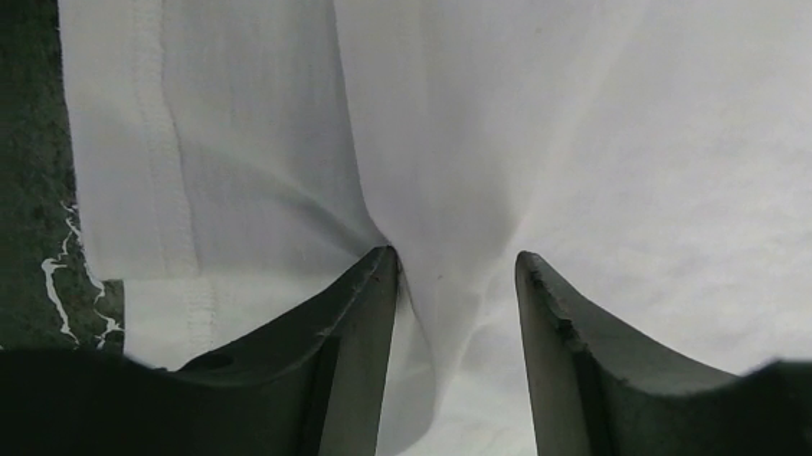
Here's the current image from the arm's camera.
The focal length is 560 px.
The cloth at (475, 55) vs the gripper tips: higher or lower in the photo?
Higher.
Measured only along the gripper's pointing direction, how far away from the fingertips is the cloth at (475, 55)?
About 4.1 centimeters.
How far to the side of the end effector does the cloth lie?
Right: 0.5 centimeters.
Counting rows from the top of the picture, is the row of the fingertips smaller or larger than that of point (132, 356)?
Smaller.
